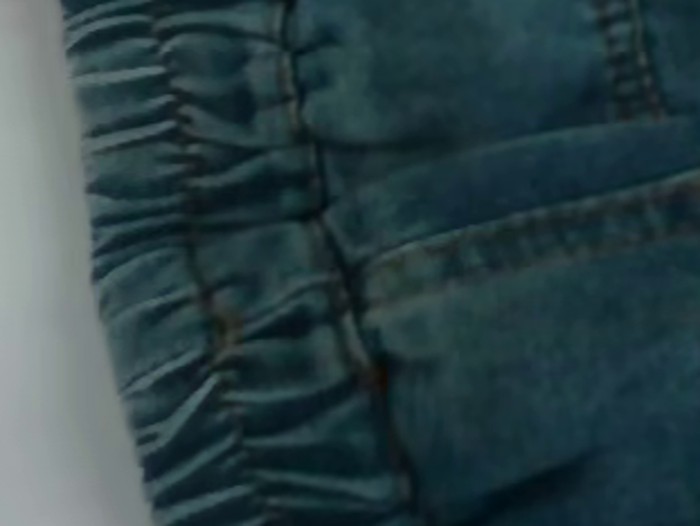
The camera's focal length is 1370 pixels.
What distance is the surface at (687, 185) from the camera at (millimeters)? 210
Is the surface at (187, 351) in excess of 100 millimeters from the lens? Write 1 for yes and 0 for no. 1
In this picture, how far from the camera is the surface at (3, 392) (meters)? 0.230
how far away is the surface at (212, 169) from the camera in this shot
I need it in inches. 9.1
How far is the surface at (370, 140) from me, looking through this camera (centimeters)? 22.9
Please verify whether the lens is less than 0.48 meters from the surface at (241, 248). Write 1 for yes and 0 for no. 1
